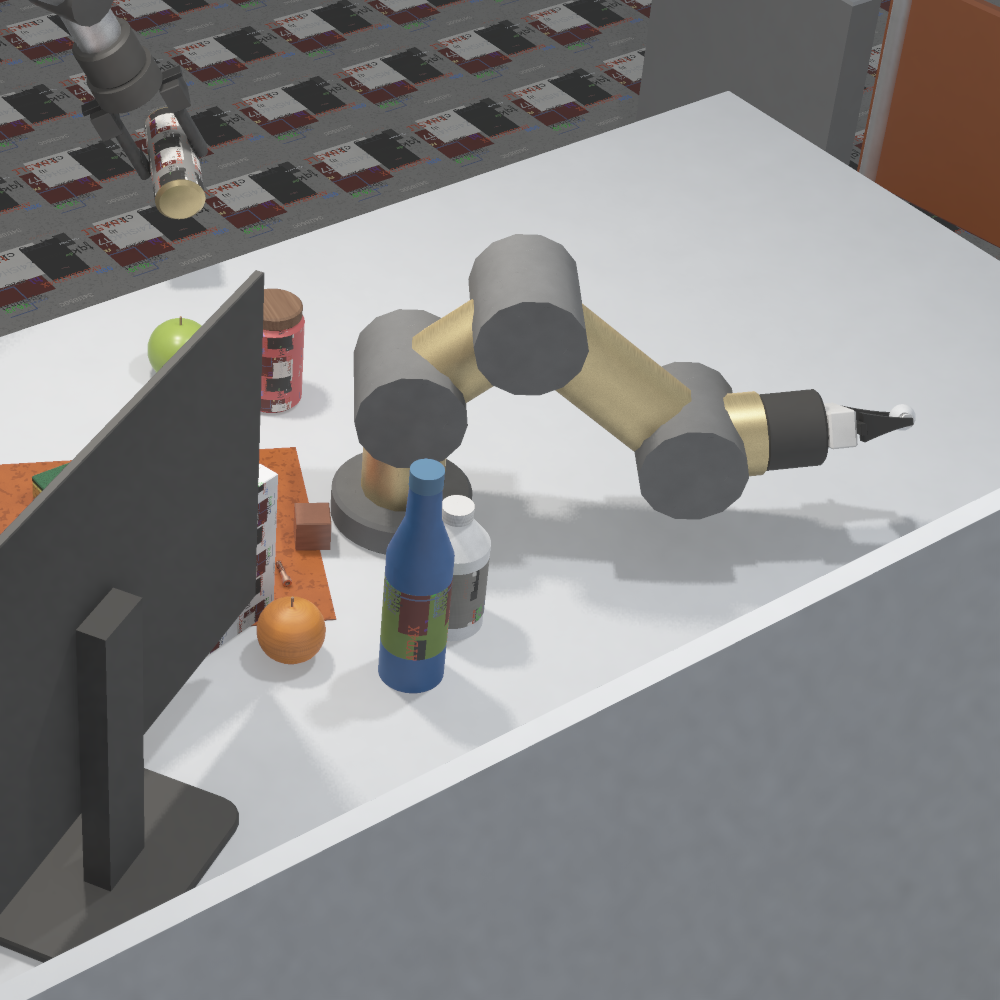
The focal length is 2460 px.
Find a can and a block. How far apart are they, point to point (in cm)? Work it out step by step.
Can: at (173, 167), depth ≈ 259.1 cm
Block: at (312, 526), depth ≈ 233.1 cm
Gap across the image ≈ 41.1 cm
Depth gap = 259.1 - 233.1 = 26.0 cm
Straight-line distance = √(gap across the image² + depth gap²) = √(41.1² + 26.0²) = 48.6 cm
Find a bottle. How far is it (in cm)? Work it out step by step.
Position in the image: (417, 588)
Edges: (385, 573), (452, 578)
Span in the image = √((452 - 385)² + (578 - 573)²) = 67 px
Physical span ≈ 5.8 cm
Depth = focal length · physical span / span in the image = 2460 · 5.8 / 67 = 213.0 cm
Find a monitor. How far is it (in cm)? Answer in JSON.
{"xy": [124, 641], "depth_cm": 184.7}
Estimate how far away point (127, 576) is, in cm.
188.3
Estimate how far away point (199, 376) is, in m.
1.896
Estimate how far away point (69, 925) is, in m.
1.947
